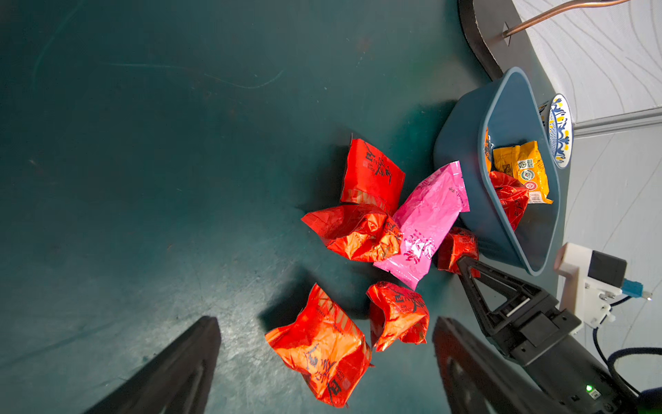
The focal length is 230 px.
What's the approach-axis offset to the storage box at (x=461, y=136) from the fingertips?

19.3 cm

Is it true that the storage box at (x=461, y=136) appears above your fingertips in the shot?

Yes

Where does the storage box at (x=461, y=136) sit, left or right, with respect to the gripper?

Right

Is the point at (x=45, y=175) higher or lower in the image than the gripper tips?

Higher

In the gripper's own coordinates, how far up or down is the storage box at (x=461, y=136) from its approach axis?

3.5 cm up

